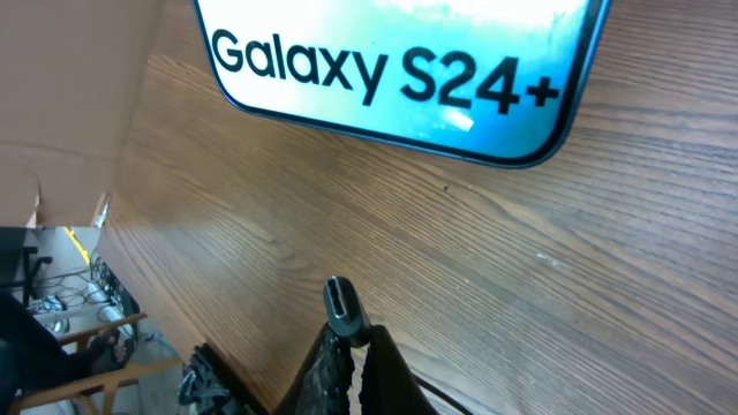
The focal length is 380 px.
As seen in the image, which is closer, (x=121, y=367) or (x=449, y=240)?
(x=449, y=240)

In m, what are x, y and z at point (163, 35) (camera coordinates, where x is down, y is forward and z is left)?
(-0.309, 0.671, 0.366)

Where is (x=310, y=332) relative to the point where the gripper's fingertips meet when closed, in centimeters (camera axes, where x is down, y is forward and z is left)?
(11.7, 35.4, 6.6)

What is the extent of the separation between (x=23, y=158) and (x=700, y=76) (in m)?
0.889

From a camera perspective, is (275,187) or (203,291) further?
(203,291)

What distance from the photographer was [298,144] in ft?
1.562

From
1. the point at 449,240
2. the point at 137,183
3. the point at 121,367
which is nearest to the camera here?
the point at 449,240

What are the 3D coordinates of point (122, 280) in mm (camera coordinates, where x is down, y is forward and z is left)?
(141, 700, 458)

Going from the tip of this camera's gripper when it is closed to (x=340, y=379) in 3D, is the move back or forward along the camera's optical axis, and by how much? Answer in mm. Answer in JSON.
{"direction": "back", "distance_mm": 30}

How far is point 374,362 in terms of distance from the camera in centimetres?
7.1

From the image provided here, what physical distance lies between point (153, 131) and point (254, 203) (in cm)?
30.4

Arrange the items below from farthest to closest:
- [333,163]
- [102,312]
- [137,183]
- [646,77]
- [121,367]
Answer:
[102,312] > [121,367] > [137,183] > [333,163] > [646,77]

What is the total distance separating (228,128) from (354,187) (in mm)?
247

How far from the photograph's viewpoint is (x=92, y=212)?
2.453ft

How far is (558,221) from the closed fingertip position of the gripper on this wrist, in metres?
0.272

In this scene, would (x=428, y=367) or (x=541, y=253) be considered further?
(x=428, y=367)

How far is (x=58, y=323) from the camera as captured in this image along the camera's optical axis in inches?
108.12

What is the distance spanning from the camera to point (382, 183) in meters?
0.406

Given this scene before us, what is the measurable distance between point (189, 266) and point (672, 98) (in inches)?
24.37

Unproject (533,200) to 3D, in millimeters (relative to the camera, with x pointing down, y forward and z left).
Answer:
(-5, 324, -145)

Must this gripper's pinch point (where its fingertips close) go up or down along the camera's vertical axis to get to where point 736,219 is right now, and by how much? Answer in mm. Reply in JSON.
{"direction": "up", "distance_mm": 25}

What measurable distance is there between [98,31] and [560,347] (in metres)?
0.792

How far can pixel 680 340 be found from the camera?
0.869 ft

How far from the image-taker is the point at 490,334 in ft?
1.103

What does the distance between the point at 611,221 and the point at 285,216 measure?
352 mm

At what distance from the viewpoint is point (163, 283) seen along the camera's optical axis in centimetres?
62.7

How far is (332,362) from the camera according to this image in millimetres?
71
